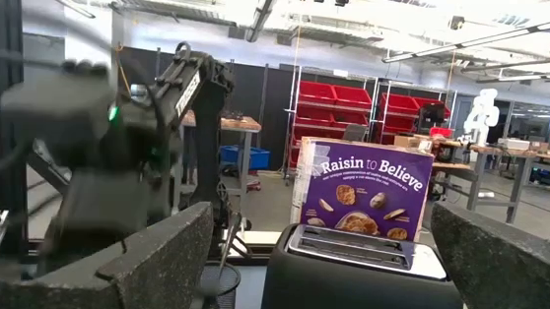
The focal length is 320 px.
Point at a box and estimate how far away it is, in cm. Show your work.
Position in the image: (362, 180)
Edges: (297, 176), (425, 197)
Apparent size = √((425 − 297)² + (197 − 176)²) = 130 px
Real size ≈ 20.5 cm
Distance = focal length × real size / apparent size = 320 × 20.5 / 130 = 50.5 cm
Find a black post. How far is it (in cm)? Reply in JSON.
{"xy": [5, 77], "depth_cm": 52.8}
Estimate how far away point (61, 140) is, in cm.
21.8
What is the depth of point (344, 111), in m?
4.353
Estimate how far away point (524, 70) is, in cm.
513.3
